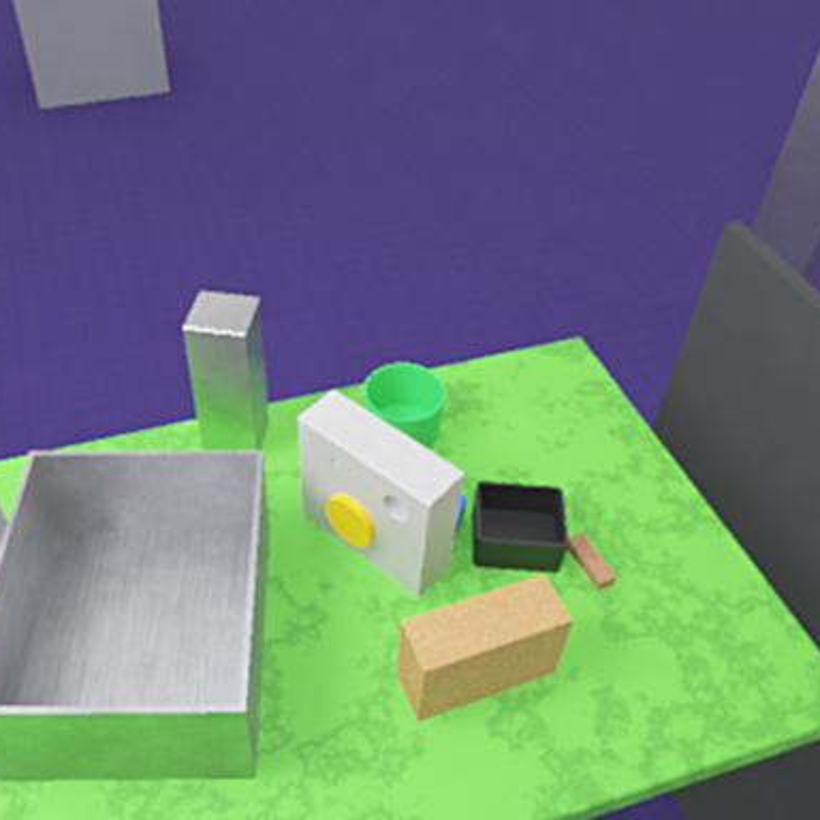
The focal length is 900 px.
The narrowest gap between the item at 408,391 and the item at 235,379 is 4 in.
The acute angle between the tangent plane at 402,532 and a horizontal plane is 90°.
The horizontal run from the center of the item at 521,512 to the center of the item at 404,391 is 7 in.
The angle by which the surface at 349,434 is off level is 1°.
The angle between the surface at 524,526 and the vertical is 90°.
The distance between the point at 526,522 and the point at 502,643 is 8 in.
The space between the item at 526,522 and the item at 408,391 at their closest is 3 in.
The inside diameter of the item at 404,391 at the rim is 3 in.
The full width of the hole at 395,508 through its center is 1 in.
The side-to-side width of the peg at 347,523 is 2 in.
